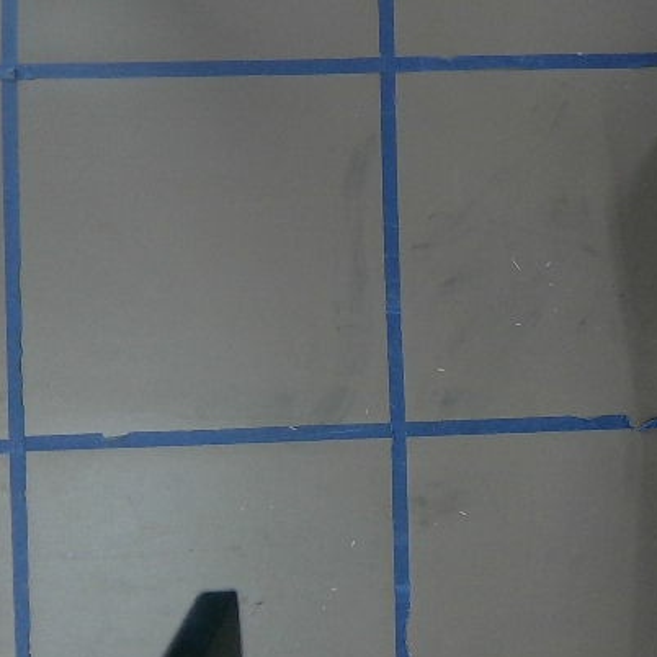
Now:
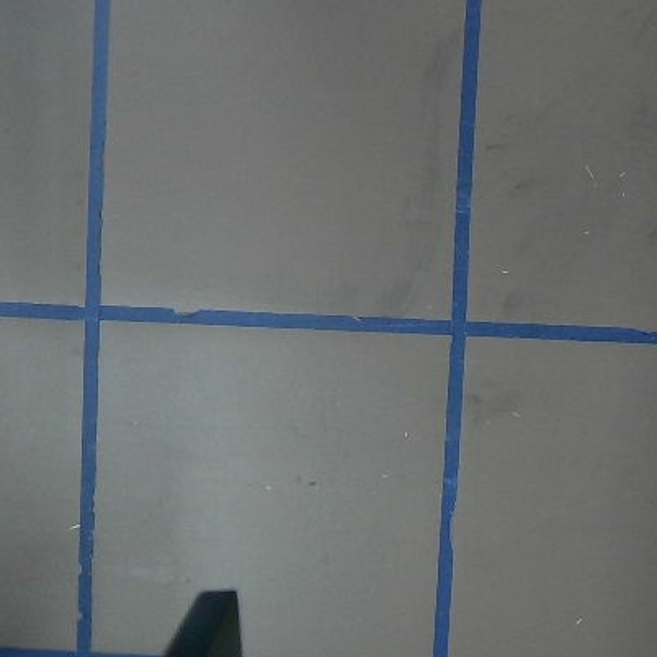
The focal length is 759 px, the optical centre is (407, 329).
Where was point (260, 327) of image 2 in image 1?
[194, 445]
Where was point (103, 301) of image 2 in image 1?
[28, 431]
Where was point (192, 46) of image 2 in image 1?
[105, 166]
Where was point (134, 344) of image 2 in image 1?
[63, 473]
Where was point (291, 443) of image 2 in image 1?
[235, 563]
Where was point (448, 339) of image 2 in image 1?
[388, 441]
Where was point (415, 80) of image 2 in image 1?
[336, 186]
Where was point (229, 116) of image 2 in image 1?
[148, 234]
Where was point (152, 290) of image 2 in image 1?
[79, 416]
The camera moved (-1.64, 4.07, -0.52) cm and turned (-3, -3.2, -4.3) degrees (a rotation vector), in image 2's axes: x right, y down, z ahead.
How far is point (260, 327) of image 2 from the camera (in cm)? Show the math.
Same point in image 1: (194, 445)
Lens distortion: small
Without the rotation = (194, 445) rotated by (3, 3.2, 4.3) degrees = (234, 389)
Parallax in y = 389 − 327 = 62 px
Pixels from centre = 389 − 329 = 60 px
Depth = (focal length × move down − pixels from centre × move ahead) ÷ parallax = (759 × 4.07 − 60 × (-0.52)) ÷ 62 = (3089.13 − (-31.2)) ÷ 62 = 3120.33 ÷ 62 = 50.3 cm
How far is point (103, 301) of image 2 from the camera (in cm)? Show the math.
Same point in image 1: (28, 431)
Lens distortion: small
Without the rotation = (28, 431) rotated by (3, 3.2, 4.3) degrees = (76, 363)
Parallax in y = 363 − 301 = 62 px
Pixels from centre = 363 − 329 = 34 px
Depth = (focal length × move down − pixels from centre × move ahead) ÷ parallax = (759 × 4.07 − 34 × (-0.52)) ÷ 62 = (3089.13 − (-17.68)) ÷ 62 = 3106.81 ÷ 62 = 50.1 cm
